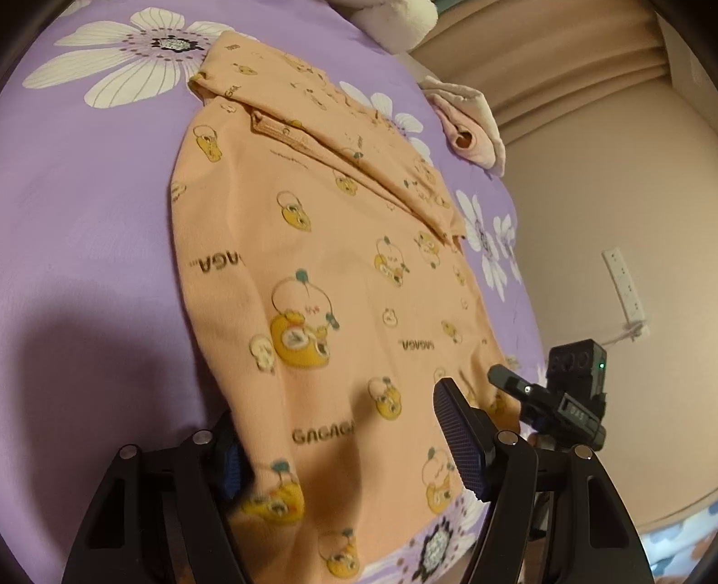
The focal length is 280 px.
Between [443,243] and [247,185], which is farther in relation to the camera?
[443,243]

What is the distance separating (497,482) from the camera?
0.058 metres

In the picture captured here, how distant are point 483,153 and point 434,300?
531 millimetres

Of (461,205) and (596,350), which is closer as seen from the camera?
(596,350)

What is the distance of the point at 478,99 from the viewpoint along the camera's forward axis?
48.7 cm

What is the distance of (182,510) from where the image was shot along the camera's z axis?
4.1 cm

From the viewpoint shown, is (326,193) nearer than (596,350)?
Yes

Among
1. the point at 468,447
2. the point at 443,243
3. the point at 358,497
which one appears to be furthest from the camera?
the point at 443,243

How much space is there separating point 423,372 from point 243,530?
148 mm

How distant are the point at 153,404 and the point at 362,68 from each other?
1.830ft

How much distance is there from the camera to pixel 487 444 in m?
0.071

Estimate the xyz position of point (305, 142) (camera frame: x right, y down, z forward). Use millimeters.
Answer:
(-39, -112, 186)

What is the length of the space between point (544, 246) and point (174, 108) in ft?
4.644

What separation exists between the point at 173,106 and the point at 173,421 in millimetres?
174

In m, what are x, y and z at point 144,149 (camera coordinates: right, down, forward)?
(-0.107, -0.074, 0.097)

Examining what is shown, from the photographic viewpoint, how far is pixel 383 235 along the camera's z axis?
223mm

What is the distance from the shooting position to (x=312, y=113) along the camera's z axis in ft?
0.673

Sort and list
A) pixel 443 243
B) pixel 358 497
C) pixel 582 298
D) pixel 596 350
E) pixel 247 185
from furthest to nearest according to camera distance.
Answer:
pixel 582 298, pixel 443 243, pixel 596 350, pixel 247 185, pixel 358 497

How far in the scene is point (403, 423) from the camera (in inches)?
5.85

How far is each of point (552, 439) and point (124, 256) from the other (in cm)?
36.0

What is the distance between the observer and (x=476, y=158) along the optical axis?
582 mm

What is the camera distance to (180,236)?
91 mm

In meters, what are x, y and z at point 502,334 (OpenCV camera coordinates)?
(0.229, 0.064, 0.402)
